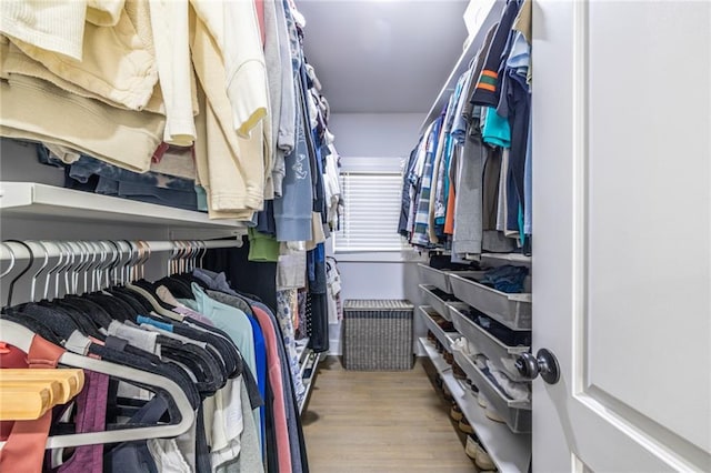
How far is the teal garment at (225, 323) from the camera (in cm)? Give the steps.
Edges: (181, 299), (255, 376)
Real span ≈ 28.9 cm
Span in the image = √((255 - 181)² + (376 - 299)²) = 107 px
Focal length ≈ 330 px
Distance from the camera = focal length · real span / span in the image = 330 · 28.9 / 107 = 89.1 cm
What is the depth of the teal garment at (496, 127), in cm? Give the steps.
Edges: (495, 108), (495, 146)
Real span ≈ 11.3 cm
Span in the image = 146 - 108 = 38 px
Distance from the camera = focal length · real span / span in the image = 330 · 11.3 / 38 = 98.1 cm
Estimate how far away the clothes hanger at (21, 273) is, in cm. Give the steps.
Edges: (10, 240), (10, 306)
Real span ≈ 10.0 cm
Span in the image = 306 - 240 = 66 px
Distance from the camera = focal length · real span / span in the image = 330 · 10.0 / 66 = 50.0 cm
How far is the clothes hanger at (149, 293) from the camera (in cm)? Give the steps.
Edges: (141, 241), (164, 316)
Real span ≈ 18.8 cm
Span in the image = √((164 - 141)² + (316 - 241)²) = 78 px
Distance from the camera = focal length · real span / span in the image = 330 · 18.8 / 78 = 79.5 cm
